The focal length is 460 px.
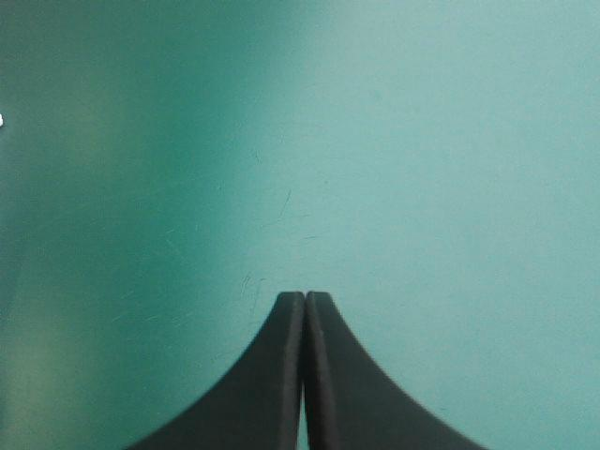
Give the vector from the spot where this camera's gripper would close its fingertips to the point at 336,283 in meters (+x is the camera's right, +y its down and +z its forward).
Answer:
(0.031, 0.037, 0.278)

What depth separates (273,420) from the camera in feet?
0.216

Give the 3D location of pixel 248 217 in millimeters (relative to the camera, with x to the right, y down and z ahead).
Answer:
(-46, 13, 424)

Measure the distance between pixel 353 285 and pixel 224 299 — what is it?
0.369 ft

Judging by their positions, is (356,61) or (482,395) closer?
(482,395)

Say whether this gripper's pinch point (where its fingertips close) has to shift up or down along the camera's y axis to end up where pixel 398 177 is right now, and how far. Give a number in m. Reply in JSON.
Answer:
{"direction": "up", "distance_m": 0.056}

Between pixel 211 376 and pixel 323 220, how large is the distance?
0.162m

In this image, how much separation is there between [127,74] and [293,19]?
18.3 centimetres

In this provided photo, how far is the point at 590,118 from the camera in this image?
1.426 ft

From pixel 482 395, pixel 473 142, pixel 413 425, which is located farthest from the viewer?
pixel 473 142

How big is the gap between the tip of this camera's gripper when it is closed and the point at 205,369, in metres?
0.293

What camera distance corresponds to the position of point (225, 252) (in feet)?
1.362

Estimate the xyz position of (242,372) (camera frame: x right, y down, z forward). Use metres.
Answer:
(-0.010, 0.029, 0.081)

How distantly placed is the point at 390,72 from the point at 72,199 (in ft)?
1.087

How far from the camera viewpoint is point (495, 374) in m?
0.368

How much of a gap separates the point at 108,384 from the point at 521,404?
0.329 meters

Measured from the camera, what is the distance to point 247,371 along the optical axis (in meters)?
0.081

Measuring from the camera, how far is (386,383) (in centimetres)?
7.9

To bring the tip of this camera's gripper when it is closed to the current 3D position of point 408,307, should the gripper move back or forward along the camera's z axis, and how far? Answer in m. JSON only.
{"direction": "forward", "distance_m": 0.267}

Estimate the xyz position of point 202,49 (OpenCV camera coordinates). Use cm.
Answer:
(-10.0, -16.2, 48.8)

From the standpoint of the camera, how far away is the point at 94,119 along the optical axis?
0.468 meters

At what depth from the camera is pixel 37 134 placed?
18.36 inches

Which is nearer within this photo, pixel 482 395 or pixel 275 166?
pixel 482 395

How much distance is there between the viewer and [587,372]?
0.363 metres

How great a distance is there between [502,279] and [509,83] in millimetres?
193

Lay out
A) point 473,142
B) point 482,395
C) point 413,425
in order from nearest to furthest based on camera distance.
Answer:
point 413,425 → point 482,395 → point 473,142
